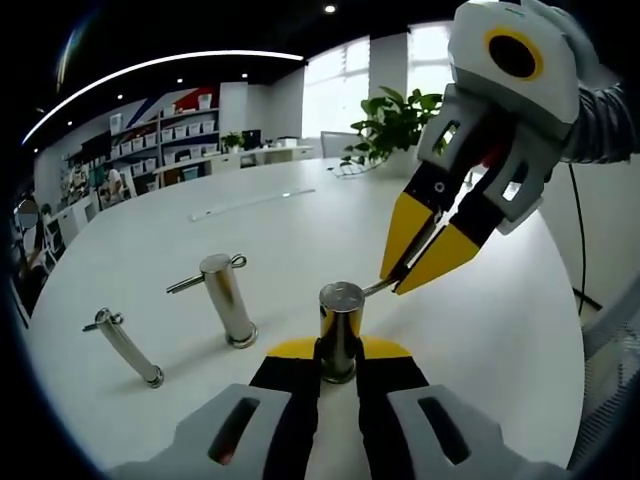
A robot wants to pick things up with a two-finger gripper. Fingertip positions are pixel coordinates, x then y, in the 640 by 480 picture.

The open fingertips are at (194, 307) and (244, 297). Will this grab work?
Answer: No

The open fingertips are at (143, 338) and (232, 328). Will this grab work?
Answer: No

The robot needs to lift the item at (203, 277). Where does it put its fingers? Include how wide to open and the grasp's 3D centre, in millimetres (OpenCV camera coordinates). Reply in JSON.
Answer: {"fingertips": [[171, 307], [284, 295]], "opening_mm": 80, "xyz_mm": [-69, 37, 117]}

